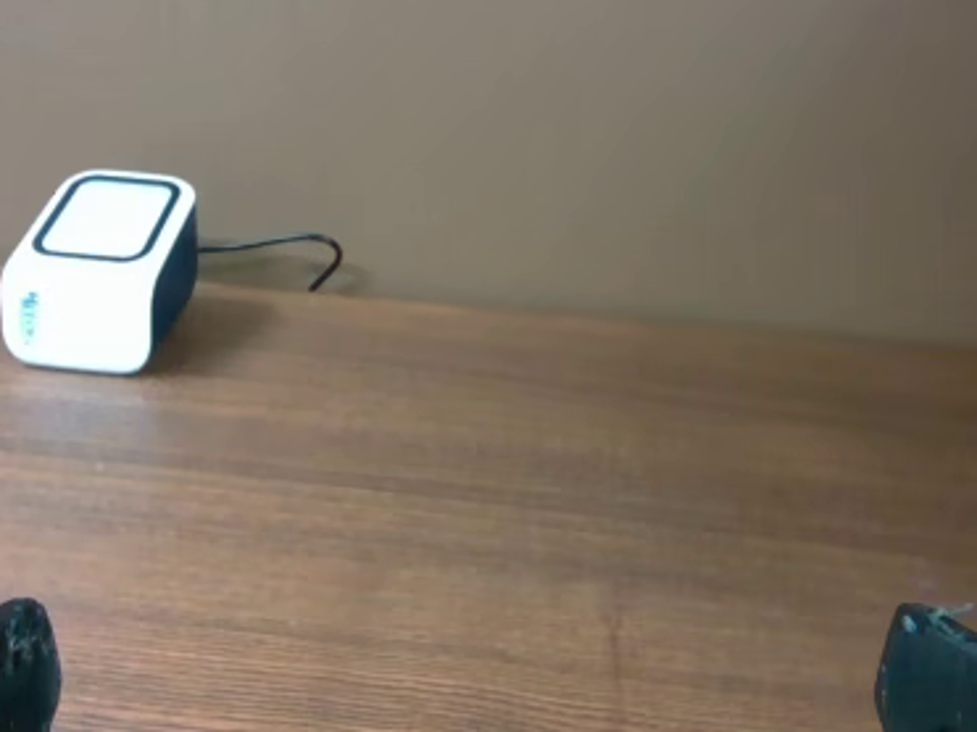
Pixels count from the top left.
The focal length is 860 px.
Q: How far do I need to slide sideways to line up with the white barcode scanner? Roughly is fine. Tell me briefly.
A: Should be 21 cm left.
Q: how far forward must the claw go to be level with the white barcode scanner
Roughly is fine. Tell me briefly.
A: Still 38 cm.
